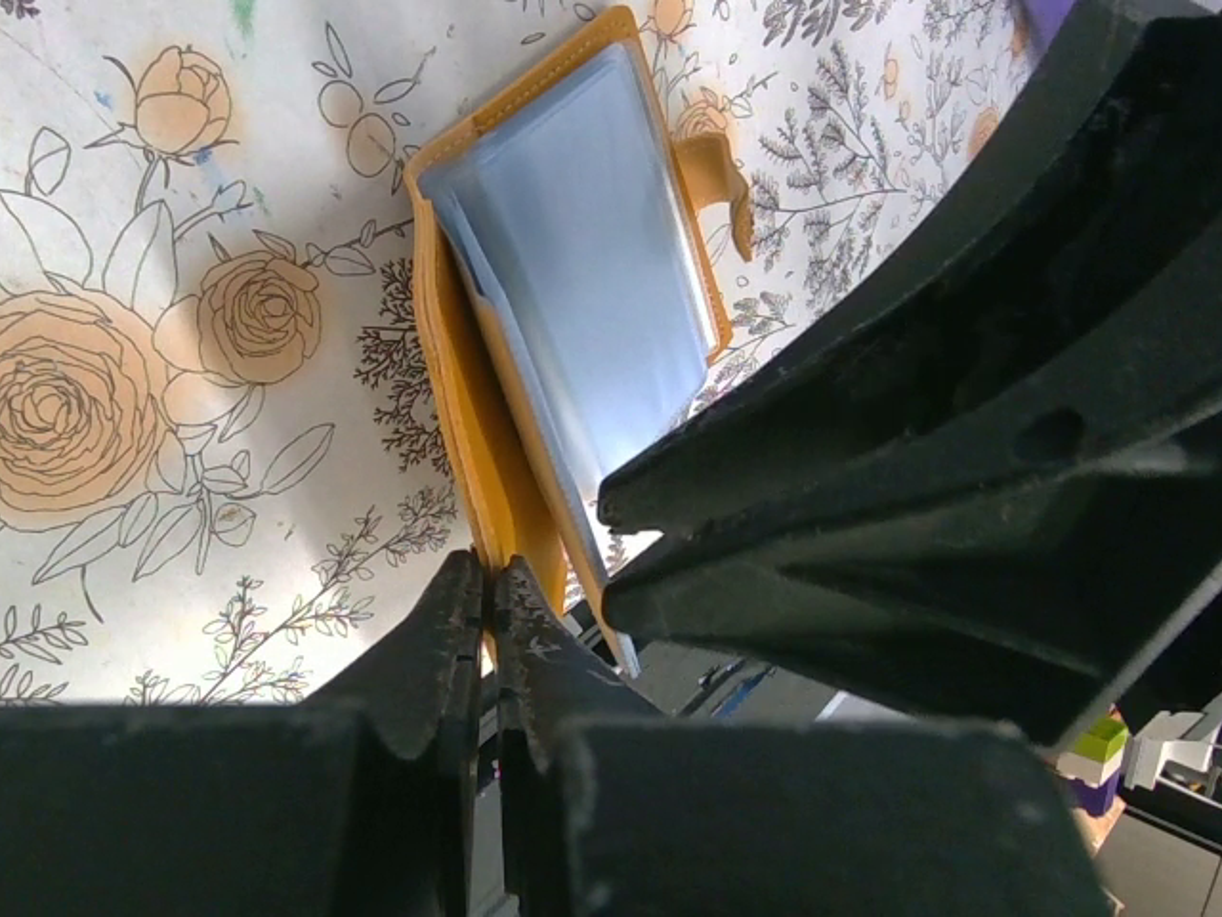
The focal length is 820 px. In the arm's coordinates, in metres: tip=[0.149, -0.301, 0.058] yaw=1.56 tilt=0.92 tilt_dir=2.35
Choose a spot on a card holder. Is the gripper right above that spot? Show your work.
Card holder: at (508, 444)
Going straight down, the gripper lands at: (342, 508)
Gap right in the image: about 0.028 m
Gap up in the image: about 0.015 m
Image right, in the arm's axes = (cos(yaw), sin(yaw)) = (cos(1.56), sin(1.56)) = (0.011, 1.000)
Image up, in the arm's axes = (-sin(yaw), cos(yaw)) = (-1.000, 0.011)
Move = gap right * image right + gap up * image up = 0.028 * (0.011, 1.000) + 0.015 * (-1.000, 0.011) = (-0.015, 0.028) m
Goal = tip + move = (0.149, -0.301) + (-0.015, 0.028) = (0.134, -0.273) m
Length of the move = sqrt((-0.015)^2 + 0.028^2) = 0.032 m
Lined up (within 0.02 m)? 0.032 >= 0.02, so no
